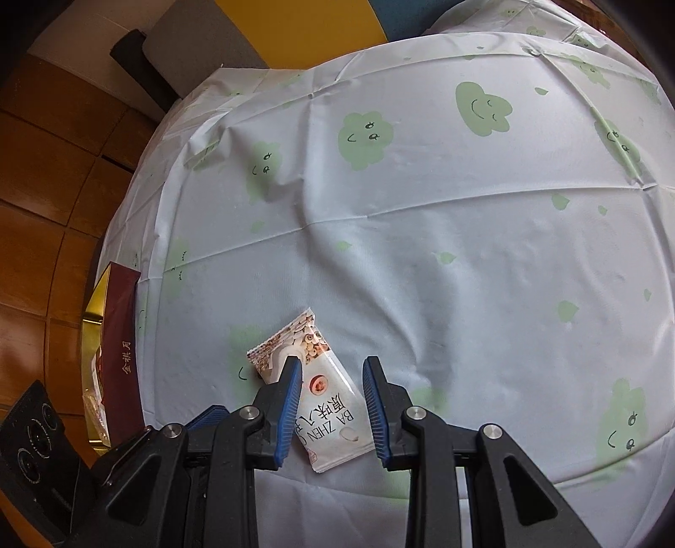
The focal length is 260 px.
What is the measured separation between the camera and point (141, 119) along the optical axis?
34.82 inches

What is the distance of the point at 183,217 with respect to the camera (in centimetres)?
25.6

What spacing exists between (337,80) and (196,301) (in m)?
0.260

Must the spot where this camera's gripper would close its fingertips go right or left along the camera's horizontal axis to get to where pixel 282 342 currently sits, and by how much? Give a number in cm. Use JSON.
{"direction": "left", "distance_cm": 3.0}

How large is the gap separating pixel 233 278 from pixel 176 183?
22.3cm

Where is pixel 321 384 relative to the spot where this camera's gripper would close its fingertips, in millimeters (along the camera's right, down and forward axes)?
(-7, 11, 2)

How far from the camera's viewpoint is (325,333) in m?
0.150

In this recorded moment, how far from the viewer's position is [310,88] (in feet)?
0.706

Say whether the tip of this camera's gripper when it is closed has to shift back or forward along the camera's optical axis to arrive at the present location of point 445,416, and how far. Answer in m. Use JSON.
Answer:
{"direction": "back", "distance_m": 0.020}

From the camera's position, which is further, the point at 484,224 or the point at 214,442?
the point at 484,224

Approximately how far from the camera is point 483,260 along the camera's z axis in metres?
0.119

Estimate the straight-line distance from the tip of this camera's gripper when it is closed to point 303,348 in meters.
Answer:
0.022

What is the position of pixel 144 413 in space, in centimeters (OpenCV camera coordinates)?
(-23.2, 14.8, 23.3)

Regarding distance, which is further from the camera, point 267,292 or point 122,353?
point 122,353

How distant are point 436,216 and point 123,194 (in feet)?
4.514

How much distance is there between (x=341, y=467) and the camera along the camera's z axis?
0.124 meters

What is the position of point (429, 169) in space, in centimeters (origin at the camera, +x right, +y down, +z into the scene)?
(6.2, -7.9, 14.3)

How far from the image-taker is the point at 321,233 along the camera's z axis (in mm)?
166

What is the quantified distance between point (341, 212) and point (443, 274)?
0.077 meters

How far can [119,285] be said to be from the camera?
26.2 centimetres

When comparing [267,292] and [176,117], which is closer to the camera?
[267,292]

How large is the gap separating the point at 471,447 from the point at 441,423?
14mm

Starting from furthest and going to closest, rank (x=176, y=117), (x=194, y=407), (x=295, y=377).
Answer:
(x=176, y=117), (x=194, y=407), (x=295, y=377)

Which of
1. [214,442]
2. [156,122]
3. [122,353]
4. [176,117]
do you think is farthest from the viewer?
[156,122]

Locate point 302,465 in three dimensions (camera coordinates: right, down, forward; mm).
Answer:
(-18, 105, 134)

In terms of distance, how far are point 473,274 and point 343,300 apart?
0.075 meters

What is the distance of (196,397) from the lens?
0.609ft
